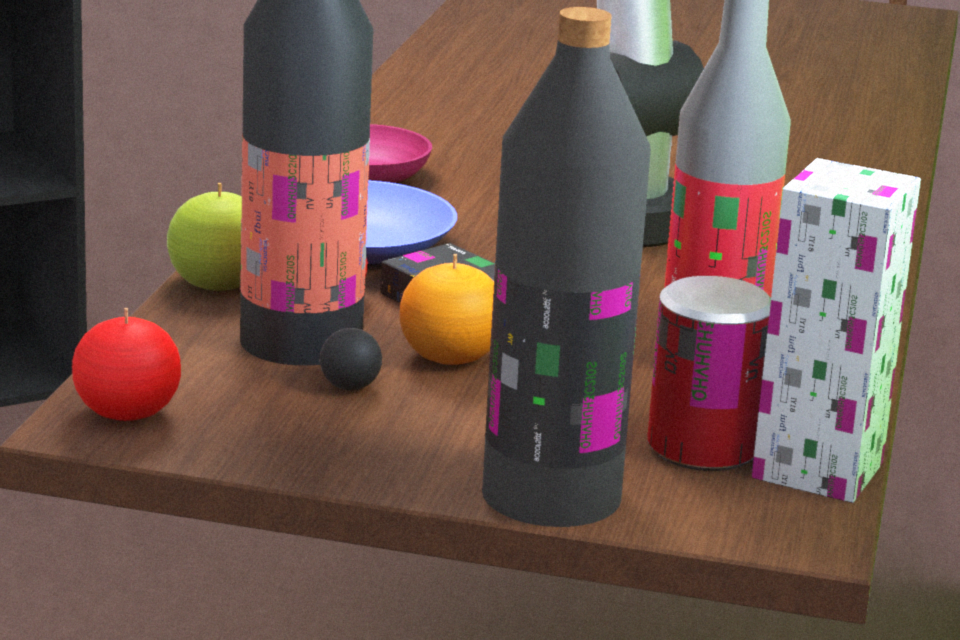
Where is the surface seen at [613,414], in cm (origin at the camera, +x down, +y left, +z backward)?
(5.7, -8.1, -138.9)

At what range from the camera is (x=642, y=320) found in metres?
1.714

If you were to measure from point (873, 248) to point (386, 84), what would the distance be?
0.927 m

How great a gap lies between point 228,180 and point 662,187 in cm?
236.9

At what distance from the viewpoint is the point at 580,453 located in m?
1.386

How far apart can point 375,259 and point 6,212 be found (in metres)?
1.774

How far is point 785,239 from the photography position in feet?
4.633

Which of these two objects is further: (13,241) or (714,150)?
(13,241)

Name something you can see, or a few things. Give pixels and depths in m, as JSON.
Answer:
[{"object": "can", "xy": [708, 372], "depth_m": 1.454}, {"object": "ball", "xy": [351, 359], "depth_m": 1.547}]

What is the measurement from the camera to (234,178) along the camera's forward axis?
163.99 inches

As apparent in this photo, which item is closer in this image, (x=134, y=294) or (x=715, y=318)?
(x=715, y=318)

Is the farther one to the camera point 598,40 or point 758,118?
point 758,118

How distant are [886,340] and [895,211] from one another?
9.5 cm

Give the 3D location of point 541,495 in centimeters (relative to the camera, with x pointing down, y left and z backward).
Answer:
(10.7, -3.7, -139.6)

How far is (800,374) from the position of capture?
1.438 m

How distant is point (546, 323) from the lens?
135.3 centimetres

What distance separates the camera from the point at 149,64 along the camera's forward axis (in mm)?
4795

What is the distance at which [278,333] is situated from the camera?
159.9cm
